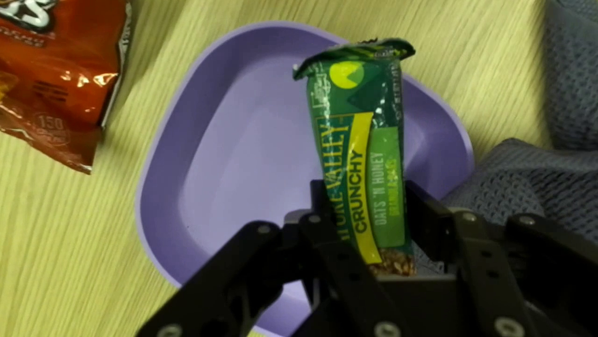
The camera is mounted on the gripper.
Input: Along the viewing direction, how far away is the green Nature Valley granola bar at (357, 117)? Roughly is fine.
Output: 0.14 metres.
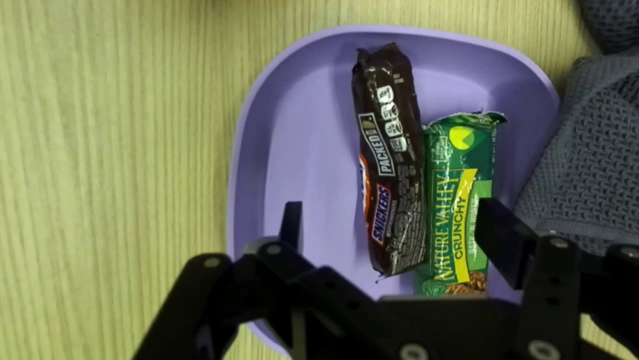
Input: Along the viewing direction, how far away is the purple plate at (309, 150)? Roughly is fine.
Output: 0.21 metres.
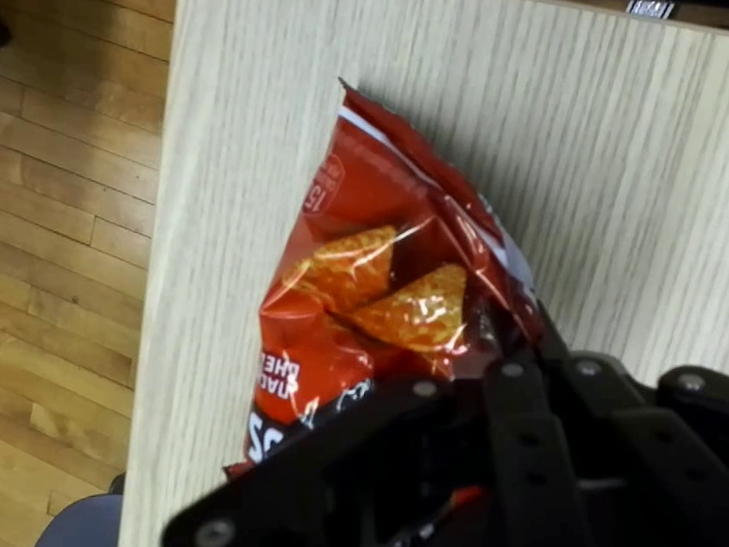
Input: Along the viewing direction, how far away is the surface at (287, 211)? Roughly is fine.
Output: 0.22 metres.
